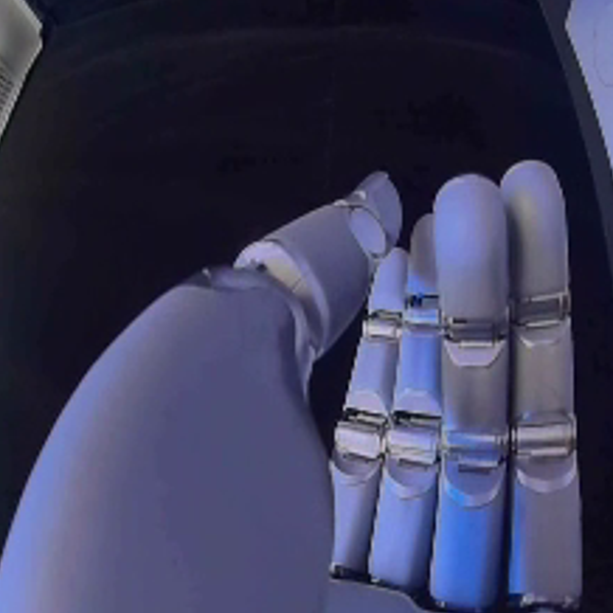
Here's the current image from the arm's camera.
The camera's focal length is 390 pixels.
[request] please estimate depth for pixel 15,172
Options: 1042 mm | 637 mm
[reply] 1042 mm
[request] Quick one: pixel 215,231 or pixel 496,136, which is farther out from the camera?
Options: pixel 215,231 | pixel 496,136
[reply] pixel 215,231
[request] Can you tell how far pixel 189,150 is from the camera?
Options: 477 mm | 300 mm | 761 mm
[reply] 761 mm
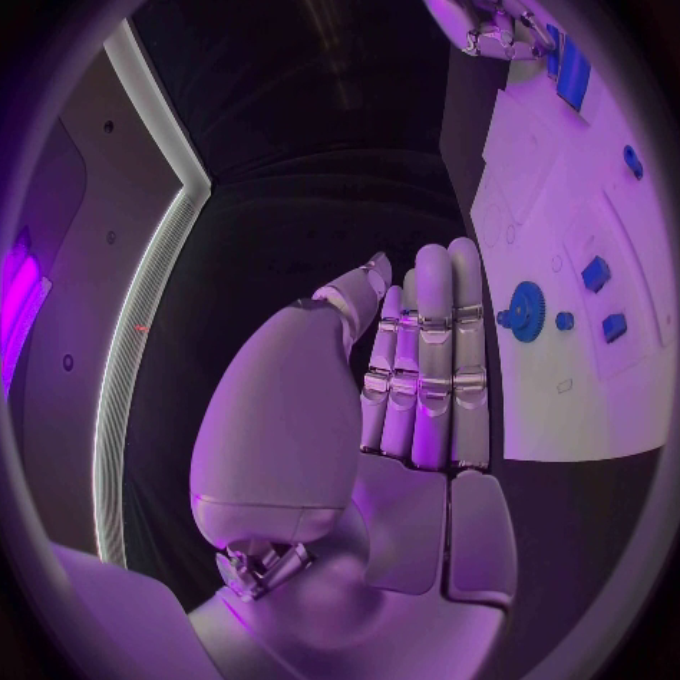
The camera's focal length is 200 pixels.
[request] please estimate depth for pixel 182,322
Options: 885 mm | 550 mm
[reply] 885 mm
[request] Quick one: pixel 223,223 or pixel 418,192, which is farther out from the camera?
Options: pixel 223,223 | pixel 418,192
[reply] pixel 223,223
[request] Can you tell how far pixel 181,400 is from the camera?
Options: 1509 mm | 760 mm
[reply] 760 mm
